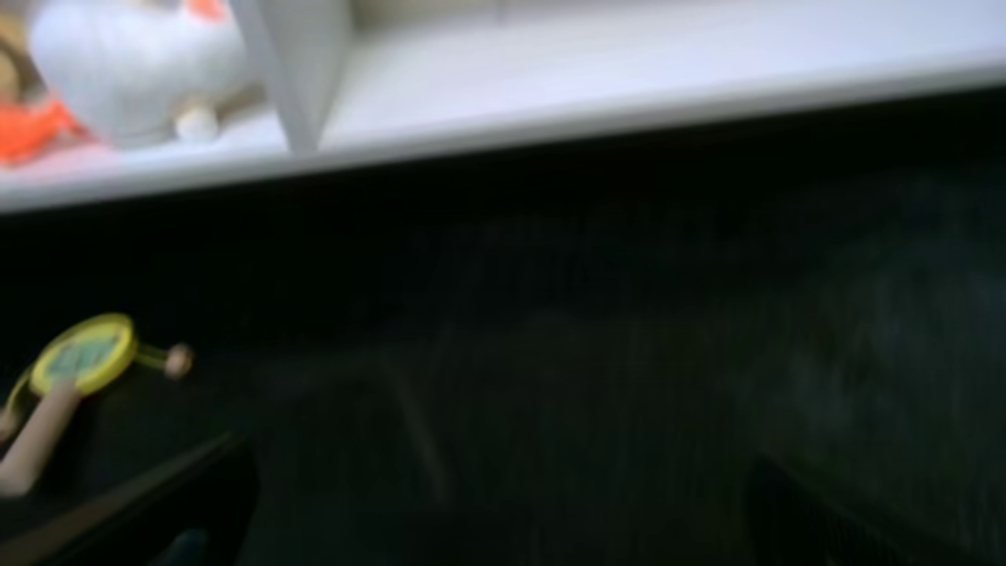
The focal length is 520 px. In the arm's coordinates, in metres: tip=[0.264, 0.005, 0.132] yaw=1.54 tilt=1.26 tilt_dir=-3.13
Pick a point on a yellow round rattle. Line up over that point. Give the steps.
Yellow round rattle: at (82, 362)
Where the gripper would land: below the image
Offset right in the image ≈ -0.251 m
Offset up in the image ≈ 0.115 m
Image right, in the arm's axes = (cos(yaw), sin(yaw)) = (cos(1.54), sin(1.54)) = (0.031, 1.000)
Image up, in the arm's axes = (-sin(yaw), cos(yaw)) = (-1.000, 0.031)
Move = offset right * image right + offset up * image up = -0.251 * (0.031, 1.000) + 0.115 * (-1.000, 0.031) = (-0.123, -0.247) m
Goal = tip + move = (0.264, 0.005) + (-0.123, -0.247) = (0.141, -0.242) m
Distance to move = sqrt((-0.123)^2 + (-0.247)^2) = 0.276 m
Lined up before moving (within 0.02 m)? 0.276 >= 0.02, so no
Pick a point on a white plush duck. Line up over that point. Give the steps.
White plush duck: at (142, 60)
Where the gripper would land: below the image
Offset right in the image ≈ -0.189 m
Offset up in the image ≈ 0.215 m
Image right, in the arm's axes = (cos(yaw), sin(yaw)) = (cos(1.54), sin(1.54)) = (0.031, 1.000)
Image up, in the arm's axes = (-sin(yaw), cos(yaw)) = (-1.000, 0.031)
Move = offset right * image right + offset up * image up = -0.189 * (0.031, 1.000) + 0.215 * (-1.000, 0.031) = (-0.221, -0.182) m
Goal = tip + move = (0.264, 0.005) + (-0.221, -0.182) = (0.043, -0.177) m
Distance to move = sqrt((-0.221)^2 + (-0.182)^2) = 0.286 m
Lined up before moving (within 0.02 m)? 0.286 >= 0.02, so no
